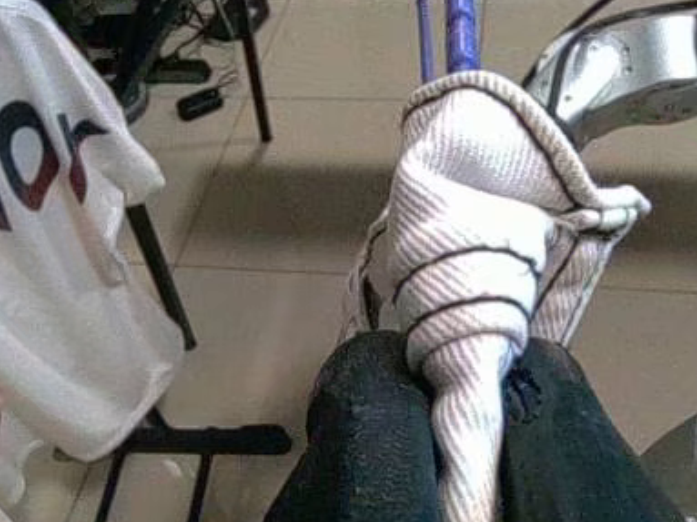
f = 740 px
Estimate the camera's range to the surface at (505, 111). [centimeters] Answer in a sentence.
The camera is separated from the surface at (505, 111) by 8.8 cm.
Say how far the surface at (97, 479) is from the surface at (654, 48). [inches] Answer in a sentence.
Measured point to point, the surface at (97, 479) and the surface at (654, 48) are 38.8 in apart.
